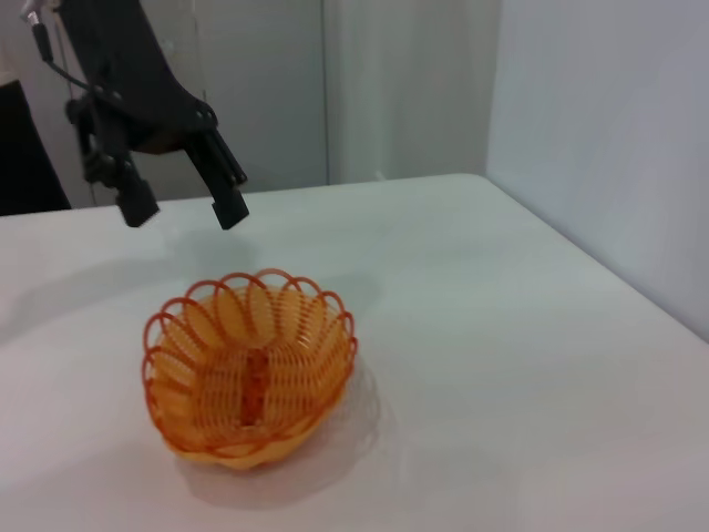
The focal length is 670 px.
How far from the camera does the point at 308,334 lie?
1.699ft

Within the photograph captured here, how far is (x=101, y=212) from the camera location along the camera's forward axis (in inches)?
29.88

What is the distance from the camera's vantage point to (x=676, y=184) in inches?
23.13

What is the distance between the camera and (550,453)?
44.8 centimetres

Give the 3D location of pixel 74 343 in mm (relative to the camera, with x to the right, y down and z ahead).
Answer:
(-228, 60, 536)

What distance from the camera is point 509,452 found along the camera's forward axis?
1.467 ft

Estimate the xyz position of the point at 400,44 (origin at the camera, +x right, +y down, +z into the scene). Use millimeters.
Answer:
(64, -375, 1132)

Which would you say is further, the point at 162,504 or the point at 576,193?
the point at 576,193

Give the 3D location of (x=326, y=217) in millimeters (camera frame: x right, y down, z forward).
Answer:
(-41, -58, 772)

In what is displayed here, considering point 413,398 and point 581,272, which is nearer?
point 413,398

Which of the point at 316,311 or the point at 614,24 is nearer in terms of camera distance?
the point at 316,311

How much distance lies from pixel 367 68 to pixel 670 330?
87.9 centimetres

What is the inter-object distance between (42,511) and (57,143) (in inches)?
49.97

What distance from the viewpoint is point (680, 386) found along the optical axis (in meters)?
0.520

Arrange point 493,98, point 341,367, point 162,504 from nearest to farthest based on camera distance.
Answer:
point 162,504 → point 341,367 → point 493,98

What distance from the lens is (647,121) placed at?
1.995ft

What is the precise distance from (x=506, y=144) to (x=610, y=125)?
0.204 metres

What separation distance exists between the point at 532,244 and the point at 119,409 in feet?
1.501

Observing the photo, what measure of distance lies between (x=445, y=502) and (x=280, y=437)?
4.21 inches

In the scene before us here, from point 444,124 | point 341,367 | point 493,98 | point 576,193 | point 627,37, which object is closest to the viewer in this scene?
point 341,367

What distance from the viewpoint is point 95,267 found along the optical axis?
2.120 feet

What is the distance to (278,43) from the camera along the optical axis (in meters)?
1.484

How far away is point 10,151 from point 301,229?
24.58 inches
